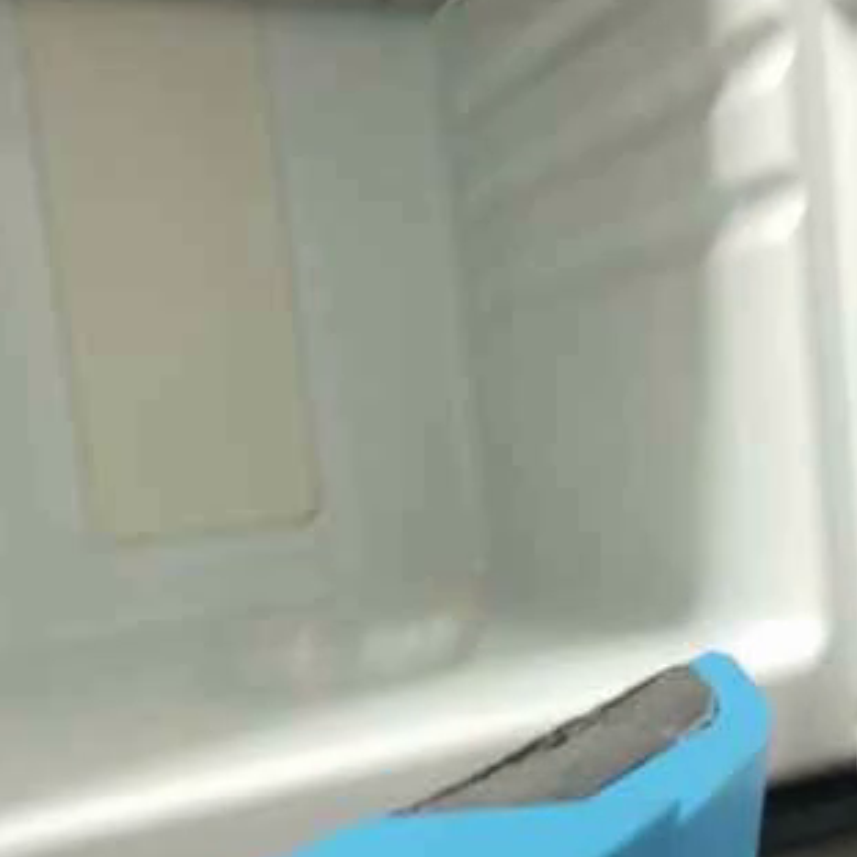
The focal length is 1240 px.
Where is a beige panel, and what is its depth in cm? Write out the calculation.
Pixel: (174, 285)
Opposite edges: (137, 6), (206, 533)
Apparent span = sqrt((206 - 137)**2 + (533 - 6)**2) = 531 px
True span ~ 22.4 cm
Distance from the camera = focal length * true span / apparent span = 1240 * 22.4 / 531 = 52.3 cm
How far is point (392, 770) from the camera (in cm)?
32.3
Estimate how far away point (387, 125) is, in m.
0.56
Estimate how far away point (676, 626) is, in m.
0.43
